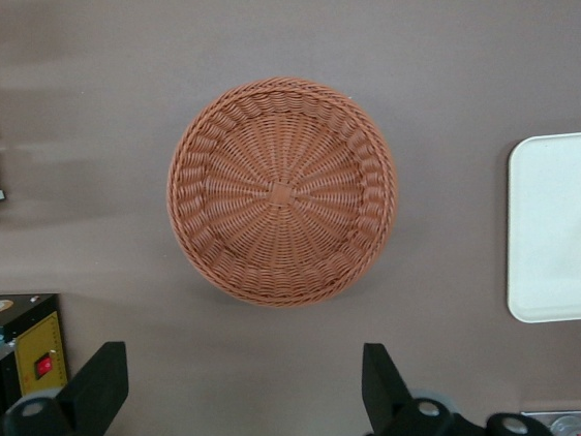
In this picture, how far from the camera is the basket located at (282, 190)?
55.0 centimetres
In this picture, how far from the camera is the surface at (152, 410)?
62.1 centimetres
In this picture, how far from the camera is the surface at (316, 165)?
54.3 centimetres
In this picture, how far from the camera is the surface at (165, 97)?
54.1 centimetres
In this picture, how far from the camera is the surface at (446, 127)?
54.7 centimetres
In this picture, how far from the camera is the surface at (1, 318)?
49.6 centimetres
